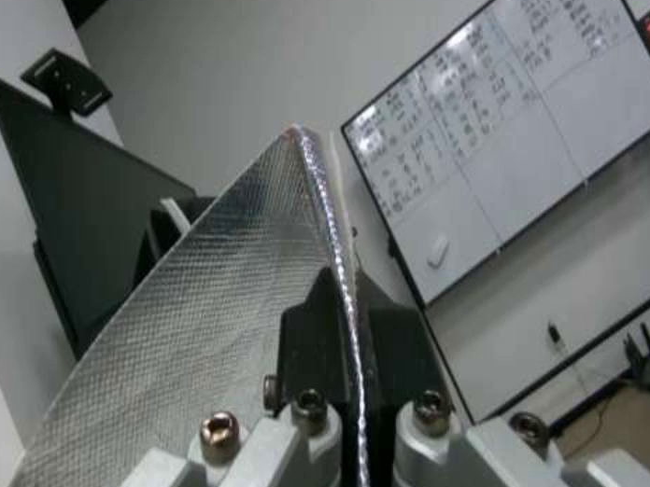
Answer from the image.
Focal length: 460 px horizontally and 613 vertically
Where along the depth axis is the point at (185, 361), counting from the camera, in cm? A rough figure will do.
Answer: ~18 cm.
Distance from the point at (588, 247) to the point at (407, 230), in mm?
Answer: ~1128 mm.
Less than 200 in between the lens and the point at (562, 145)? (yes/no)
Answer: Yes.
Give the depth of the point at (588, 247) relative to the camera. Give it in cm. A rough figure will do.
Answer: ~270 cm.
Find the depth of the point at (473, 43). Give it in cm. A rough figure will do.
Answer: ~243 cm.
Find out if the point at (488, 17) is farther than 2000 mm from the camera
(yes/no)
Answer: Yes.
